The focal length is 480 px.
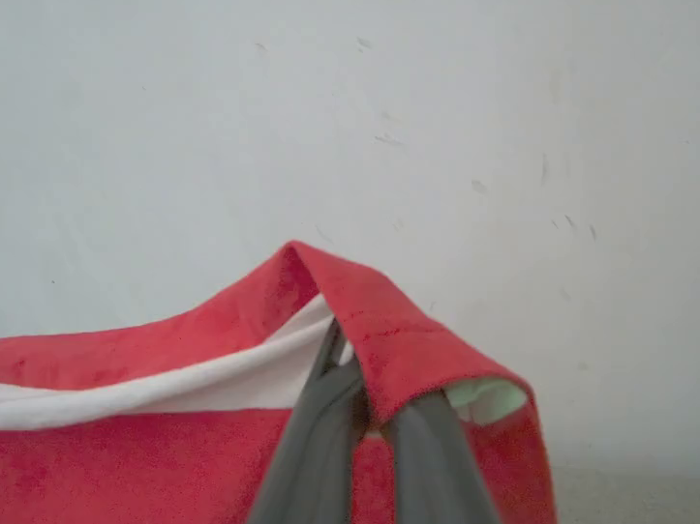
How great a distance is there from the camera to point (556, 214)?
1.469ft

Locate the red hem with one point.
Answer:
(379, 332)

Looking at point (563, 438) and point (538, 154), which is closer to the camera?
point (538, 154)

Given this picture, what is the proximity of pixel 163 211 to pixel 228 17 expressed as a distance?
1.029 feet

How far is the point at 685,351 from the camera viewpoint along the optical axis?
0.44 meters

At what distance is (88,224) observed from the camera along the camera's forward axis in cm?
84.0

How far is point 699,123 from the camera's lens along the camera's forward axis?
0.36 meters

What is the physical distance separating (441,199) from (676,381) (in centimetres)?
29.9

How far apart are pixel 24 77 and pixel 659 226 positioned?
907 millimetres

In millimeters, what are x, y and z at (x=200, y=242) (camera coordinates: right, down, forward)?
(-219, -30, 716)

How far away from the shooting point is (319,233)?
0.60 m

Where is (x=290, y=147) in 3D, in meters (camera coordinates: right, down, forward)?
(-0.070, -0.137, 0.567)

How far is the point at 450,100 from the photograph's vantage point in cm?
45.0

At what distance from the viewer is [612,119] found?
0.39 meters

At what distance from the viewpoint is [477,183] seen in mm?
473

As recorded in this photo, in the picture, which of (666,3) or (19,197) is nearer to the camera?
(666,3)

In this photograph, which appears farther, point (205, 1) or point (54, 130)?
point (54, 130)

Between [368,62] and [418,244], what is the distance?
7.93 inches
